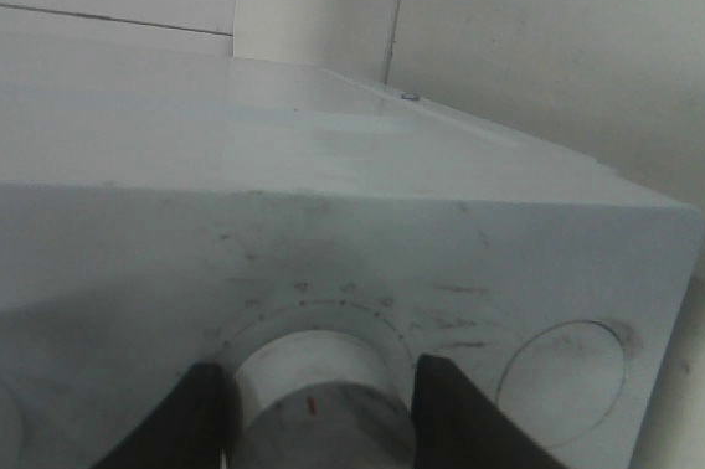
(1) How far must I translate sideways so my jaws align with the round button at column 560, row 386?
1: right: 6 cm
2: left: 6 cm
Solution: 1
(2) please estimate depth for the round button at column 560, row 386
1: 25 cm
2: 44 cm
3: 9 cm
4: 15 cm
Solution: 4
